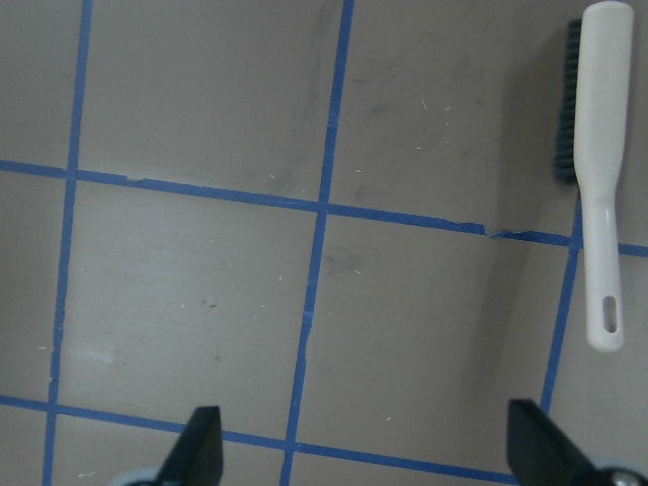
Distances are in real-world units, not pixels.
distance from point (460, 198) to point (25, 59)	0.428 m
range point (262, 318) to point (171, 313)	0.090 m
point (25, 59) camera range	0.441 m
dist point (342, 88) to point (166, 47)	0.168 m
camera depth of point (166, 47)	0.434 m
